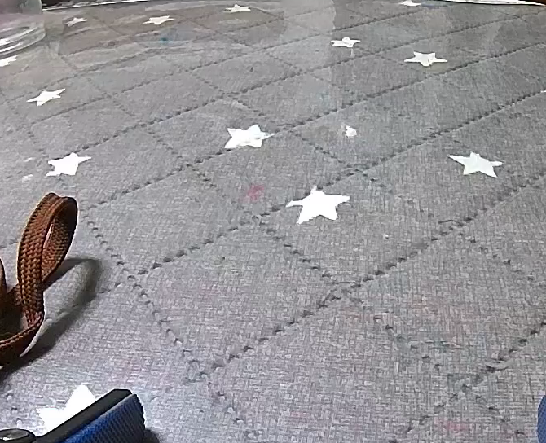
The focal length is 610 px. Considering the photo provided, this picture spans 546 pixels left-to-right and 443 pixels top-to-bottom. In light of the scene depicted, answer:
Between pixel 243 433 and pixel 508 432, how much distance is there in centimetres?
6.8

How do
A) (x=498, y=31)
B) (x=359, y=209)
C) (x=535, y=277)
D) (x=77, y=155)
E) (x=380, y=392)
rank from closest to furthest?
(x=380, y=392), (x=535, y=277), (x=359, y=209), (x=77, y=155), (x=498, y=31)

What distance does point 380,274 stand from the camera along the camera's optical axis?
0.196 metres

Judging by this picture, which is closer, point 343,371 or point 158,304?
point 343,371

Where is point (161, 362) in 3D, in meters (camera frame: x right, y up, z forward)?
(-0.032, -0.040, 0.170)

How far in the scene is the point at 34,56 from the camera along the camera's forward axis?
0.425 metres

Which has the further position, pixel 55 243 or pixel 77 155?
pixel 77 155

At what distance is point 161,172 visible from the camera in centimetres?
26.1

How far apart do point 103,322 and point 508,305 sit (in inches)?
5.01

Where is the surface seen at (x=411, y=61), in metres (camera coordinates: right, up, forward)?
(0.084, 0.099, 0.358)

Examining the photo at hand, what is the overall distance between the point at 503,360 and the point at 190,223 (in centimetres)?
12.3

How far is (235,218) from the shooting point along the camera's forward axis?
22.9 centimetres

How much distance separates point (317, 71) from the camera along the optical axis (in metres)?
0.348

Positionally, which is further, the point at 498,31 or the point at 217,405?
the point at 498,31

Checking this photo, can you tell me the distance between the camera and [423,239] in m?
0.209

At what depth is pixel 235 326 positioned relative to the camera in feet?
0.594

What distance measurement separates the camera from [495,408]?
0.480ft

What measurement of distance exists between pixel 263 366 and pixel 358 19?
338mm

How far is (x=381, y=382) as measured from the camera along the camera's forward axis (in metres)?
0.158

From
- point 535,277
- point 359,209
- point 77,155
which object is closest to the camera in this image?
point 535,277

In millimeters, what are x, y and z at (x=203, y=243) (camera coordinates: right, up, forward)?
(-25, -8, 216)

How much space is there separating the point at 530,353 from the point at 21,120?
0.290 metres

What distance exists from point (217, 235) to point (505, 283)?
0.102 m
